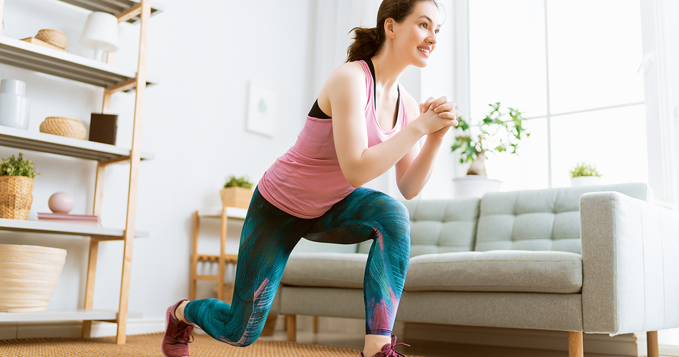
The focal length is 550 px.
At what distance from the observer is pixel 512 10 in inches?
150

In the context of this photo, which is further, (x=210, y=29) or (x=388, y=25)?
(x=210, y=29)

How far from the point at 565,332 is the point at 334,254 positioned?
3.65ft

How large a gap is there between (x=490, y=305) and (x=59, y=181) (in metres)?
2.13

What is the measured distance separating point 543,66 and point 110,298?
2979 mm

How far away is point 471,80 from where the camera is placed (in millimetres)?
3940

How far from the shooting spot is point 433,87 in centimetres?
381

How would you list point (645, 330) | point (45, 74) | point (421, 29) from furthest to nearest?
point (45, 74) → point (645, 330) → point (421, 29)

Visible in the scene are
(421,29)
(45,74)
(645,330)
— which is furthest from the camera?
(45,74)

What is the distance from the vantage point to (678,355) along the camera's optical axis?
8.03ft

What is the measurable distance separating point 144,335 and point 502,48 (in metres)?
2.94

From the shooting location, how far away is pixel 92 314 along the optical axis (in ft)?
7.95

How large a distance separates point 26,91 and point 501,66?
2922 millimetres

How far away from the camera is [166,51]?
3.28 meters

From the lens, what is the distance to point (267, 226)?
146cm

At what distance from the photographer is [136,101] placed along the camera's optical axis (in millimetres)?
2617

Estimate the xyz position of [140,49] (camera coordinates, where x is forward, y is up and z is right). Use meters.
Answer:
(2.67, 0.63, -0.97)

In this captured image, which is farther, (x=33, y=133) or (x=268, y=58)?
(x=268, y=58)

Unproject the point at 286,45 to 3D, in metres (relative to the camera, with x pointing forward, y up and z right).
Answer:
(4.13, 1.00, -0.40)

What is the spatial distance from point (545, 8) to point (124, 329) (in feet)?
10.5

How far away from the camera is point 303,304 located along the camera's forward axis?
2.66m

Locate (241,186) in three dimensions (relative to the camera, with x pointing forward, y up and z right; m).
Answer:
(3.33, -0.05, -0.60)

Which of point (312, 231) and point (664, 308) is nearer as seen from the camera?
point (312, 231)
